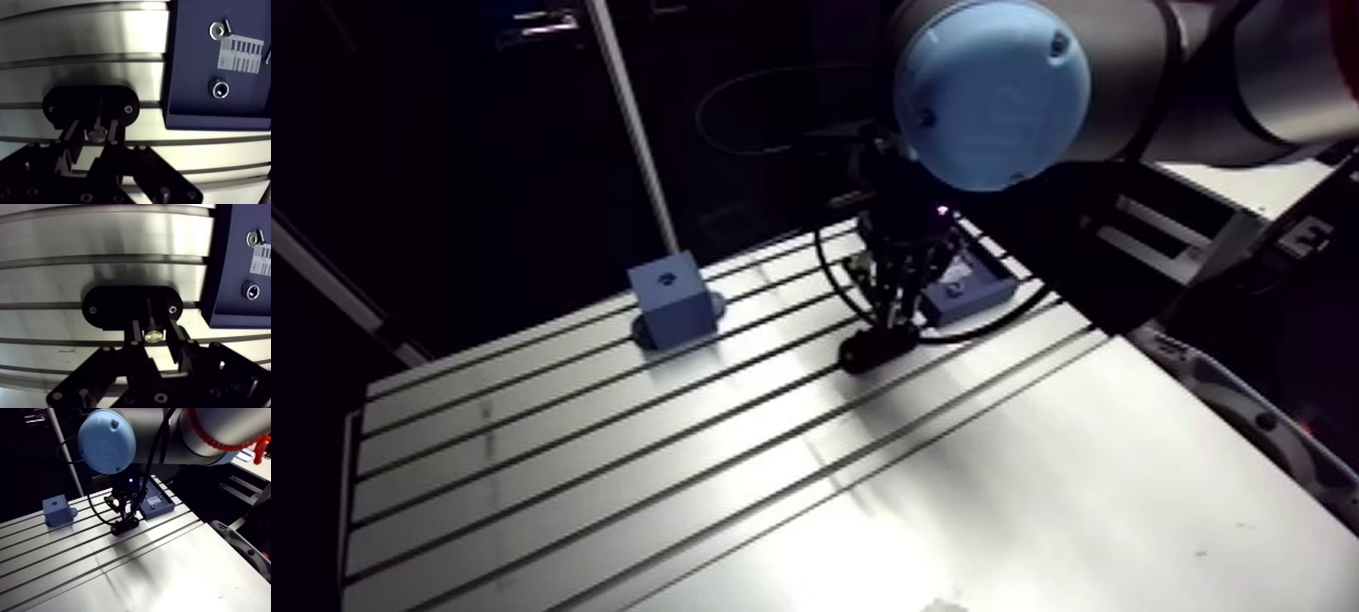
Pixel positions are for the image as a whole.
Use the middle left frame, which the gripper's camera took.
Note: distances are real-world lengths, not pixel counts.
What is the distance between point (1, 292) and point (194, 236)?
217mm

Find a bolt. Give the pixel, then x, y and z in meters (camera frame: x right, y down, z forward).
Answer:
[153,335], at (0.016, 0.026, 0.180)

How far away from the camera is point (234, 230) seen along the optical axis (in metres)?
0.183

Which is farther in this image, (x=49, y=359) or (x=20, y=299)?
(x=49, y=359)

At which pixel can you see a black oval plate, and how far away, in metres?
(110,307), 0.204 metres

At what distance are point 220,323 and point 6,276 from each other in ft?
0.771

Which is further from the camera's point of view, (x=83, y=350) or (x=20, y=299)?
(x=83, y=350)

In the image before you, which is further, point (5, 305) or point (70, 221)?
point (5, 305)

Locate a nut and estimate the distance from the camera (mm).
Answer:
(250,291), 207 mm

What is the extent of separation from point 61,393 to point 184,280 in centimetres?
16.4

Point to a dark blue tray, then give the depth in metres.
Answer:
[230, 275], 0.204 metres

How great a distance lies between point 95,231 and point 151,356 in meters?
0.159

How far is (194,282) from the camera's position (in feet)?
0.696

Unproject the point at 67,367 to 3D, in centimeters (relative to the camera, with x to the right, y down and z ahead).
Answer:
(-8.8, 8.1, 25.3)

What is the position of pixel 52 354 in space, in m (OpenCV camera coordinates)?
(-0.105, 0.062, 0.243)

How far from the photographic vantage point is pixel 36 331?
22.6 centimetres

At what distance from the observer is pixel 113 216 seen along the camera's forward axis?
0.583 ft

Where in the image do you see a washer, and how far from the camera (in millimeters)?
[253,238], 185 millimeters

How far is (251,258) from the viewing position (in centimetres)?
19.6

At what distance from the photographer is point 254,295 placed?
20.5 cm

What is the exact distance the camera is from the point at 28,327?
0.733 ft

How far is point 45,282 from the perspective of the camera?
7.90 inches
